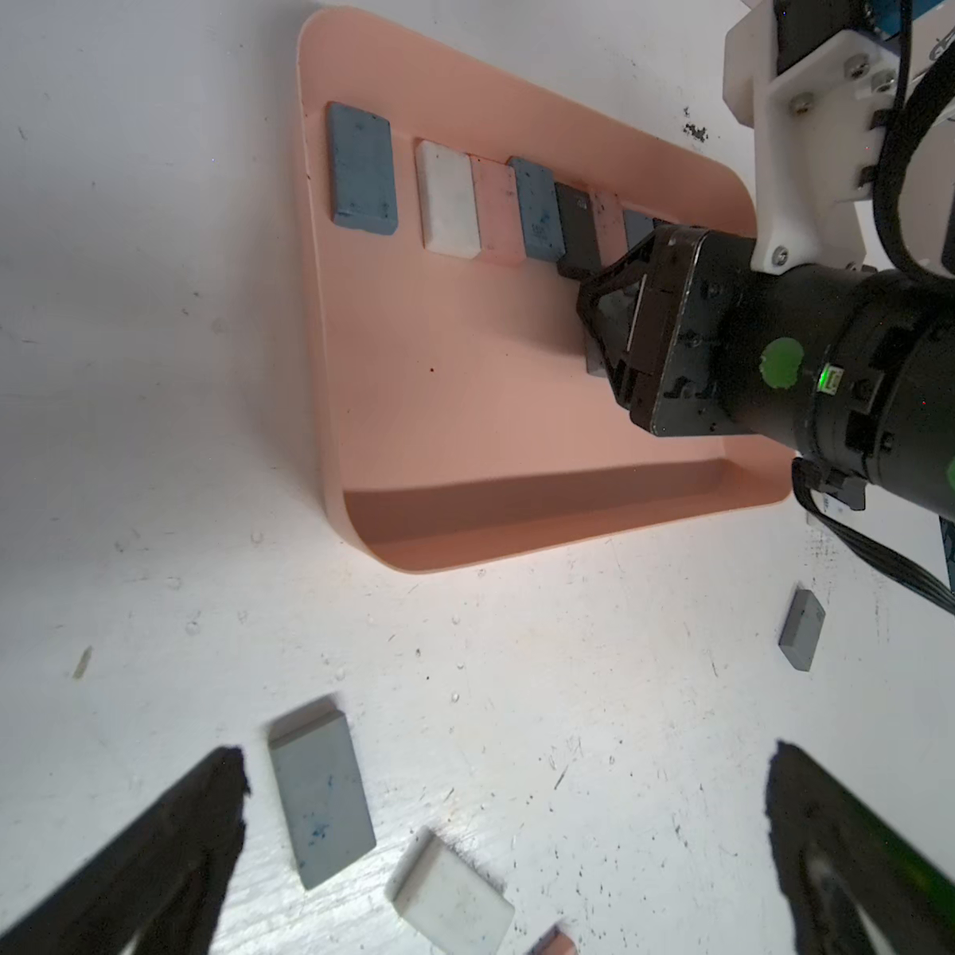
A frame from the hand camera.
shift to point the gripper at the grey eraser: left by 60 mm, down by 84 mm
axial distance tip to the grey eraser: 50 mm
